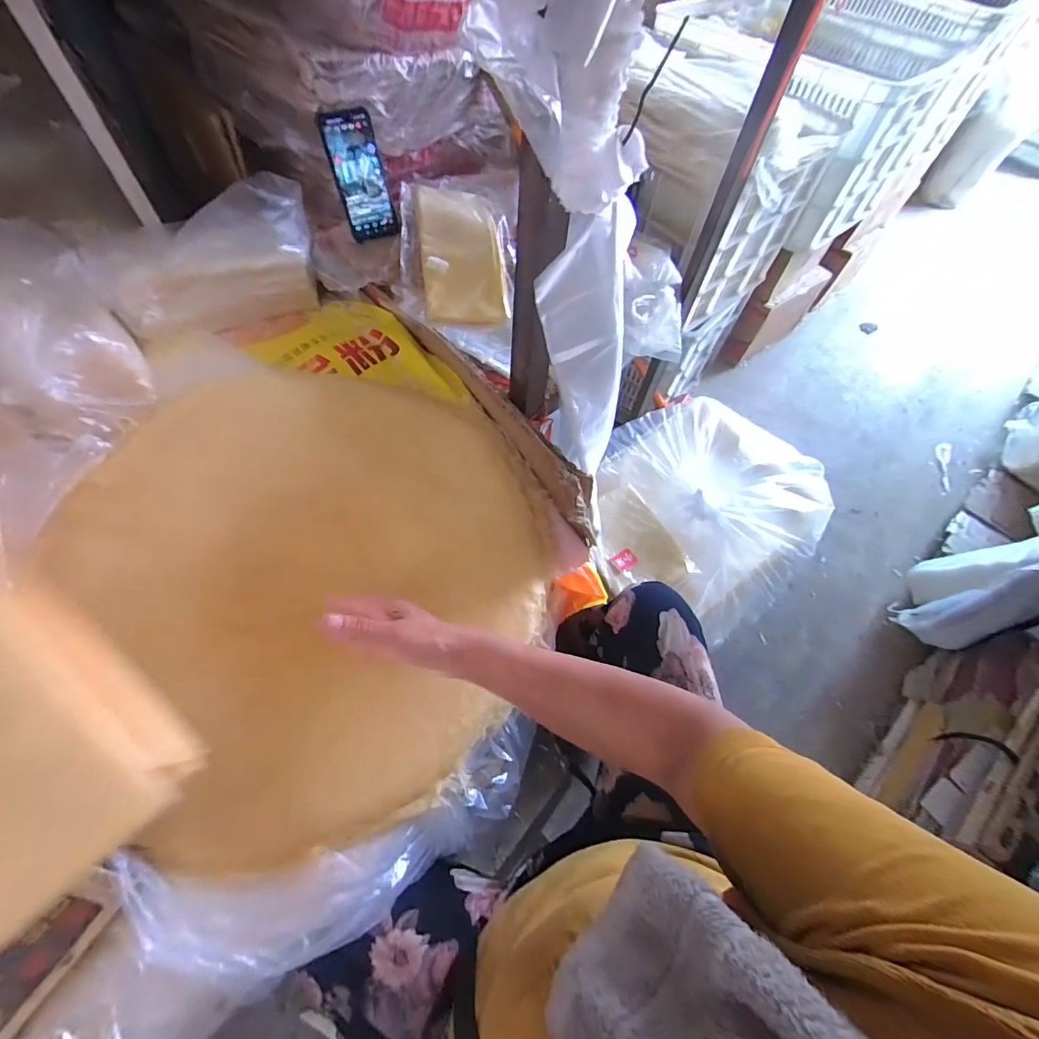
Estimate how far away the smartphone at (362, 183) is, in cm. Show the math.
Edges: (340, 109), (377, 239)
Actual size parallel to the image plane ≈ 20.6 cm
Apparent size = √((377 - 340)² + (239 - 109)²) = 135 px
Focal length ≈ 460 px
Depth = focal length · actual size / apparent size = 460 · 20.6 / 135 = 70.2 cm
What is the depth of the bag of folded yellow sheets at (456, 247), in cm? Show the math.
Edges: (455, 190), (455, 327)
Actual size parallel to the image plane ≈ 21.0 cm
Apparent size = 327 - 190 = 137 px
Depth = focal length · actual size / apparent size = 460 · 21.0 / 137 = 70.5 cm
